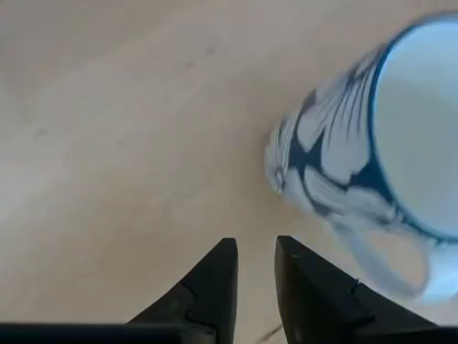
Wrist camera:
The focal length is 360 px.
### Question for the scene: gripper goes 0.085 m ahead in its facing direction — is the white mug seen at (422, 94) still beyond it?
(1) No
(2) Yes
1

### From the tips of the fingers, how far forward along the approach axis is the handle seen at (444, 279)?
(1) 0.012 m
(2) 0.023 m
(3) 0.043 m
2

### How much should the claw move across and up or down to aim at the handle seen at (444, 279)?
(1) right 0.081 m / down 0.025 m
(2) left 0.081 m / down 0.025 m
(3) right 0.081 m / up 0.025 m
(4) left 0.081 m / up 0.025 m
1

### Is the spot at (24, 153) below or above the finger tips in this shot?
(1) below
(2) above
2

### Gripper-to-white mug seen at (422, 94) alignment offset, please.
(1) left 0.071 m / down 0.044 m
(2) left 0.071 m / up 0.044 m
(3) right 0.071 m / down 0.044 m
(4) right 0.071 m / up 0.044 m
4

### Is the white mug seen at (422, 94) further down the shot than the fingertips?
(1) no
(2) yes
1

